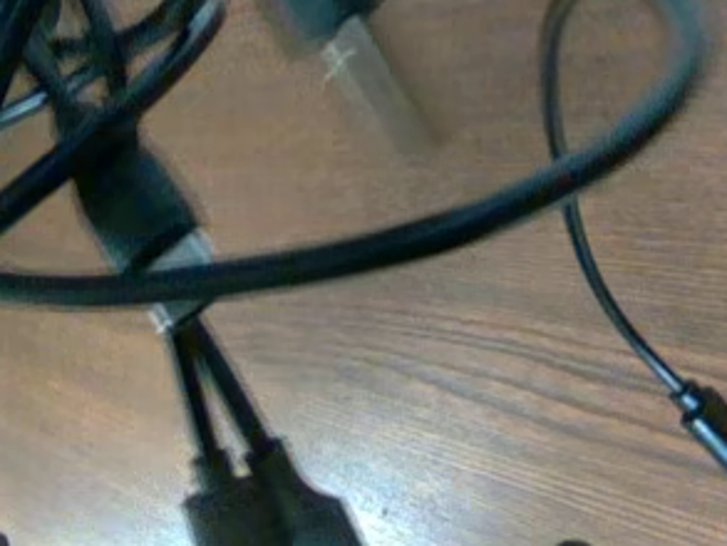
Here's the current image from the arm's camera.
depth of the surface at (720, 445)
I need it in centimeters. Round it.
The surface at (720, 445) sits about 26 centimetres away.

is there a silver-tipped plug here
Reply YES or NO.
YES

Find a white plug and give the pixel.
No white plug in view, so I can't say.

